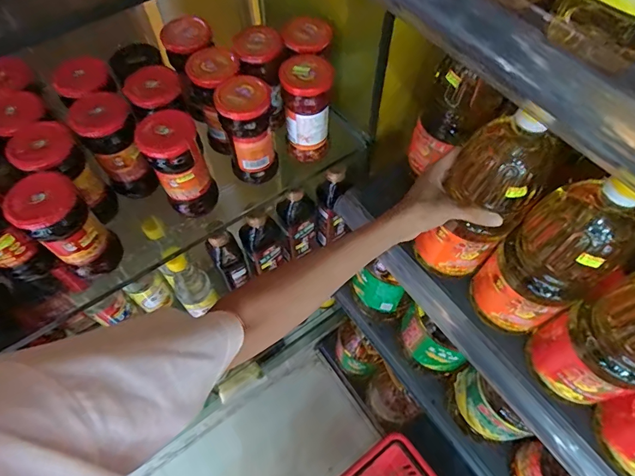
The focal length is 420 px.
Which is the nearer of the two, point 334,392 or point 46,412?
point 46,412

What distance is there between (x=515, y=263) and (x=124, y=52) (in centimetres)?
56.9

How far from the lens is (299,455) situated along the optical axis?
1.25 m

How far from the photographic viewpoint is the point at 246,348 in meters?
0.42

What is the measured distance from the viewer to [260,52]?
1.712 feet

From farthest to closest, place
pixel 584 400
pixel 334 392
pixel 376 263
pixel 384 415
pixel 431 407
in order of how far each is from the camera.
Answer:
pixel 334 392 > pixel 384 415 > pixel 431 407 > pixel 376 263 > pixel 584 400

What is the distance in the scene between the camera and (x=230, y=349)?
384mm

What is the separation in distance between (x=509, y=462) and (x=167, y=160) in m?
0.81

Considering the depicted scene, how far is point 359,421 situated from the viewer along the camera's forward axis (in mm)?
1252

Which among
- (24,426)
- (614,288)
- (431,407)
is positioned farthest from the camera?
(431,407)

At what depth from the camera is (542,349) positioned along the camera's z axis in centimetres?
51.5

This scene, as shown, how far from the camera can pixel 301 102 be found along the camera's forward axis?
50.6 cm

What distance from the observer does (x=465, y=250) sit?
1.747 feet

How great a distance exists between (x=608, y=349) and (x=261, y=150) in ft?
1.48

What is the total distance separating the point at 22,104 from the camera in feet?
1.54

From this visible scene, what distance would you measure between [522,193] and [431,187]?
97mm

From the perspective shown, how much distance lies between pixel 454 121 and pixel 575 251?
26.4cm

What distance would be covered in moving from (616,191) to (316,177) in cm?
44.6

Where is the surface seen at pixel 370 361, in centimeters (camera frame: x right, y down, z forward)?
(13.7, 31.6, 106.8)

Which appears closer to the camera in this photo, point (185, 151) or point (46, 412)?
point (46, 412)

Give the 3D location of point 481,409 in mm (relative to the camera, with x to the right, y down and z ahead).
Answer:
(279, 292, 710)

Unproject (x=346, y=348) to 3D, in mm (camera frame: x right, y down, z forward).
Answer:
(76, 286, 1075)
